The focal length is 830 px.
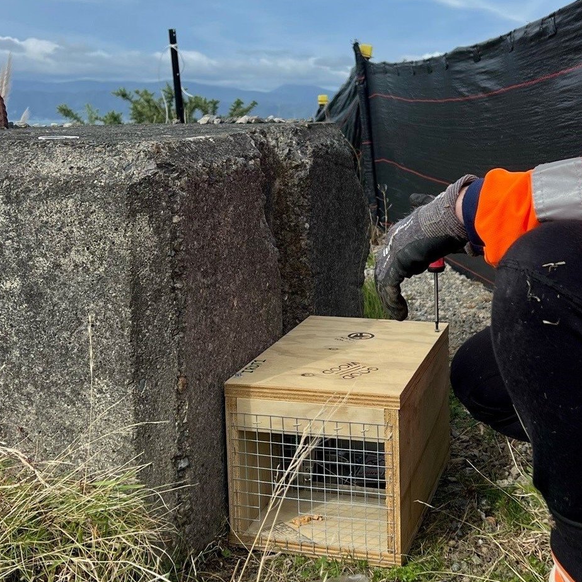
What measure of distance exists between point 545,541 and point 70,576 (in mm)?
1139

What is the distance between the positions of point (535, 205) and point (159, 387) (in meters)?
0.92

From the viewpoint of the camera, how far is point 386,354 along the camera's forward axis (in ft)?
7.23

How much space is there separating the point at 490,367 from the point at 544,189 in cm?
75

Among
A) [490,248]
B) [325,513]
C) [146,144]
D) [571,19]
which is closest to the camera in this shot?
[490,248]

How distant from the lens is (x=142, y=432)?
1.90 meters

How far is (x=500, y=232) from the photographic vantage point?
1.53m

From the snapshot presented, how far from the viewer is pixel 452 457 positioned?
271 centimetres

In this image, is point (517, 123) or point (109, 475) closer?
point (109, 475)

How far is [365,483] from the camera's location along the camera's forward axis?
2401 millimetres

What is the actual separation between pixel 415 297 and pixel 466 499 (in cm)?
262

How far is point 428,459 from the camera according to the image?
232 centimetres

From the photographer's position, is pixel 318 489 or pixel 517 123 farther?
pixel 517 123

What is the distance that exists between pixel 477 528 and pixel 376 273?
0.79 metres

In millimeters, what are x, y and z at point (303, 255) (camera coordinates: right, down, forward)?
(39, -110, 2581)

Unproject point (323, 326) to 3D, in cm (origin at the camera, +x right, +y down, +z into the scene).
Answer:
(10, 11, 253)

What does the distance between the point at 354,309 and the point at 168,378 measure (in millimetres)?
1371

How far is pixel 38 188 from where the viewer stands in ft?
6.02

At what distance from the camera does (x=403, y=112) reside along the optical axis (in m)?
6.68

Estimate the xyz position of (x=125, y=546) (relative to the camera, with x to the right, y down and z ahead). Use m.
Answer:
(-0.35, 0.54, 1.83)

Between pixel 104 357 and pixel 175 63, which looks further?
pixel 175 63

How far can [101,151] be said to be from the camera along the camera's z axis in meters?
1.82

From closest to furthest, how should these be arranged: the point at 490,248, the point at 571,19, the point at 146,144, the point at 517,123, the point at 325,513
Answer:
the point at 490,248 < the point at 146,144 < the point at 325,513 < the point at 571,19 < the point at 517,123
